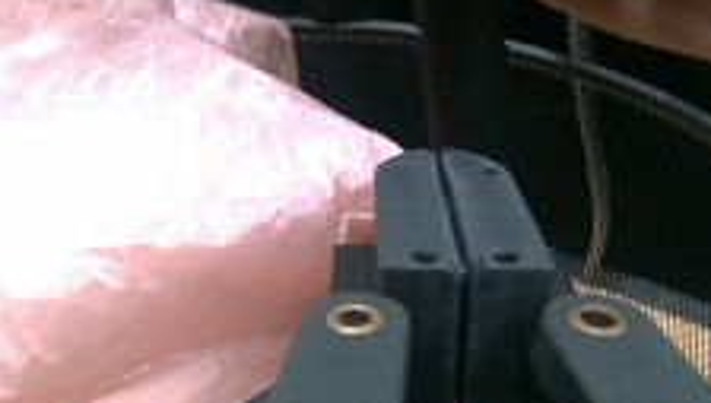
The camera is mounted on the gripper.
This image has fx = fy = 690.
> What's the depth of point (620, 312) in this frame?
7.3 cm
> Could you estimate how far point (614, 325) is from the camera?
7.2 cm
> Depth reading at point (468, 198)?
9.7 cm
